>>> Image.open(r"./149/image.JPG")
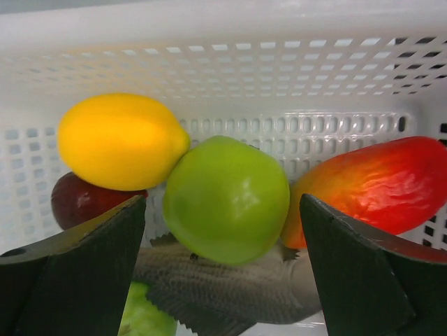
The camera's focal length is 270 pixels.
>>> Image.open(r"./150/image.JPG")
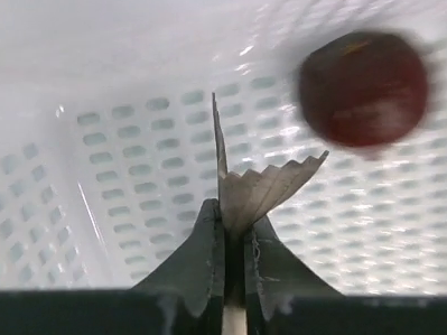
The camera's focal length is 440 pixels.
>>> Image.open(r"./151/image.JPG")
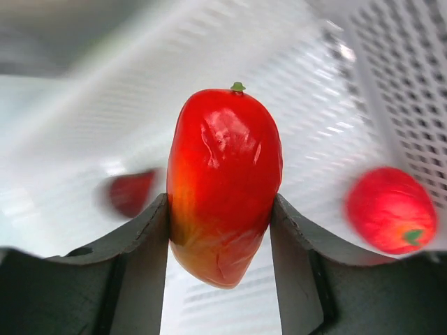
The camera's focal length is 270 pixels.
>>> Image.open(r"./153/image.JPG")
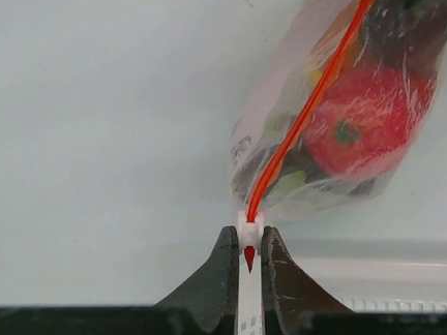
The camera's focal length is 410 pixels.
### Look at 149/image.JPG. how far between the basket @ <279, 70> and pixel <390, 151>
8.5 cm

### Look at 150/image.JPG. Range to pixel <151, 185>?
20.1 cm

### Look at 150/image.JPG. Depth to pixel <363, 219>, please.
21.6 cm

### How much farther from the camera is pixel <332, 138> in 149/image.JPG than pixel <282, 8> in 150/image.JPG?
5.5 cm

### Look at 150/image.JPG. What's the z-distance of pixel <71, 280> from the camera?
19.6 cm

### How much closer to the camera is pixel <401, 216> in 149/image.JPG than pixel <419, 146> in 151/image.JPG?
4.9 cm

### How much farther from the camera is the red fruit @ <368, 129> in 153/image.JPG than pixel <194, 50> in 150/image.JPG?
2.6 cm

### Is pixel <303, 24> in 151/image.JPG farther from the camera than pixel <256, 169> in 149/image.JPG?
yep

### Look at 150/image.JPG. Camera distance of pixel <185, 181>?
20.1 cm

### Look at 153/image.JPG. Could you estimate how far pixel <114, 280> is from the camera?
42.6 cm

